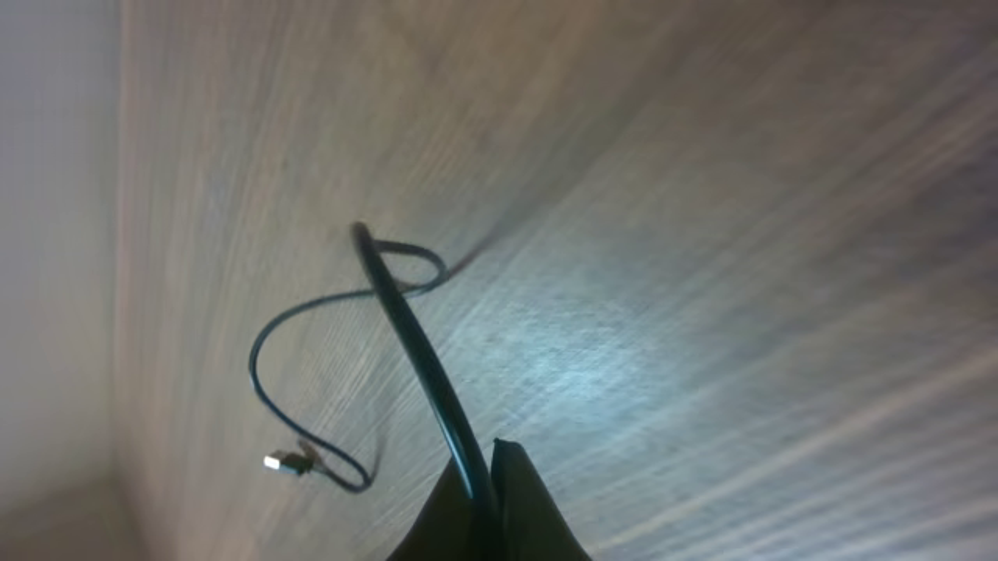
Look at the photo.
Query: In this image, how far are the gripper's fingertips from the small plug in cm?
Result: 30.4 centimeters.
